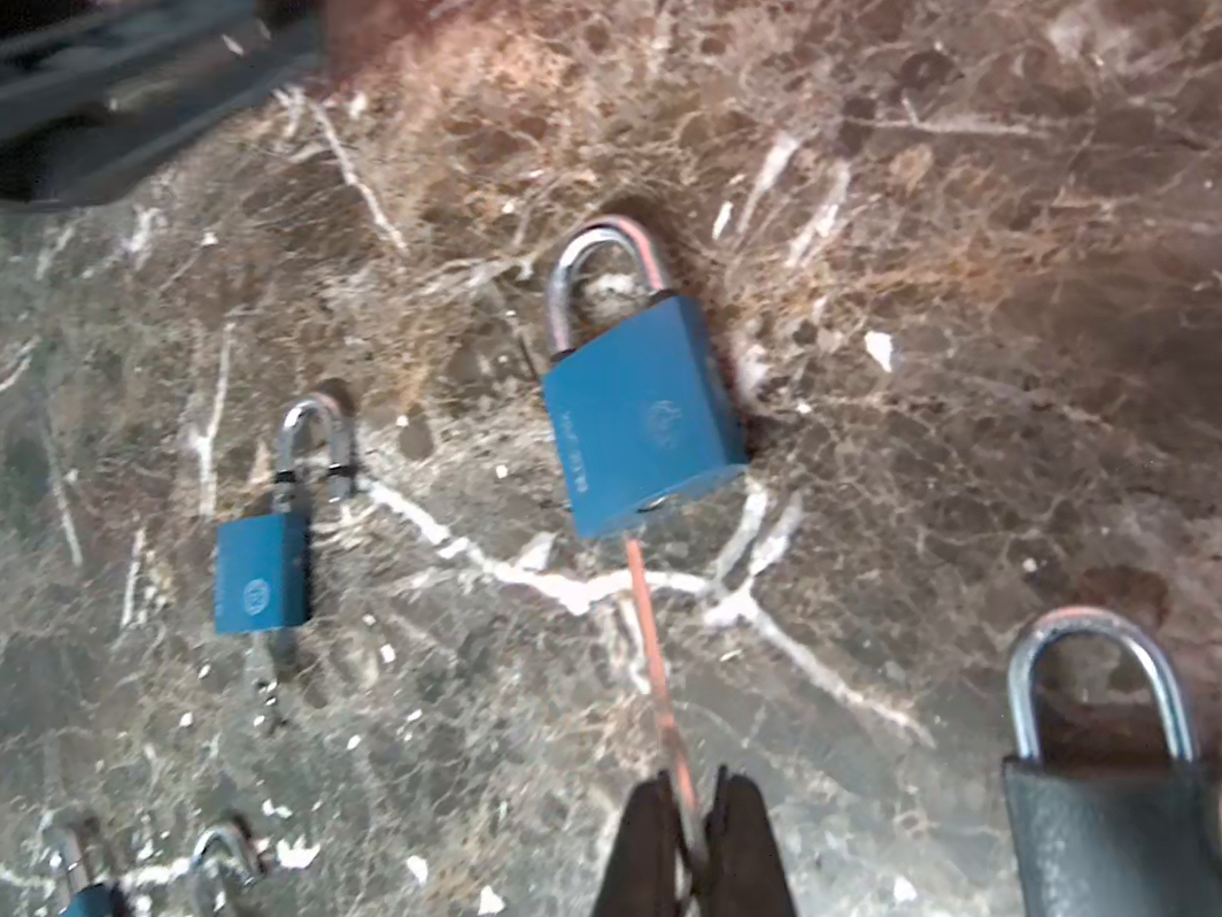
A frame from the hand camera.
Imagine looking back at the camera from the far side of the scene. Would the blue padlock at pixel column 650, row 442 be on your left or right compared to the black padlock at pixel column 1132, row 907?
right
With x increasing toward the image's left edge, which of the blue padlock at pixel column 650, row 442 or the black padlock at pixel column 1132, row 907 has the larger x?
the blue padlock
